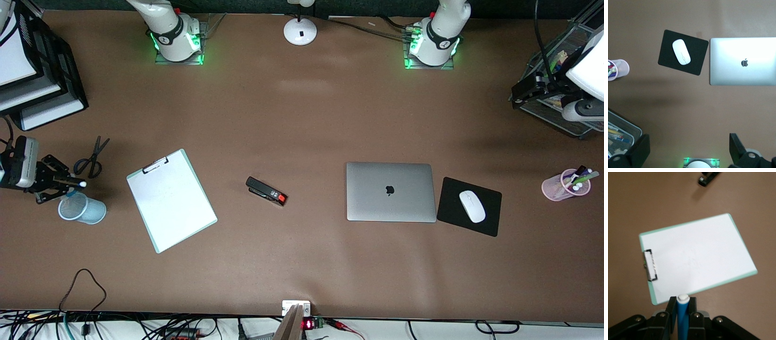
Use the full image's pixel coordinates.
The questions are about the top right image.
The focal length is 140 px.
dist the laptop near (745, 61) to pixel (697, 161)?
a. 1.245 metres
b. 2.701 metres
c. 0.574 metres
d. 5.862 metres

c. 0.574 metres

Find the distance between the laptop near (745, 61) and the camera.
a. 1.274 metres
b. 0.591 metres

b. 0.591 metres

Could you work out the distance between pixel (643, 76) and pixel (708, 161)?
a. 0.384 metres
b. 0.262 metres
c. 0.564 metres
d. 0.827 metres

c. 0.564 metres

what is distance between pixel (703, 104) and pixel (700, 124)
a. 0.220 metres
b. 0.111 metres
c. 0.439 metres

b. 0.111 metres

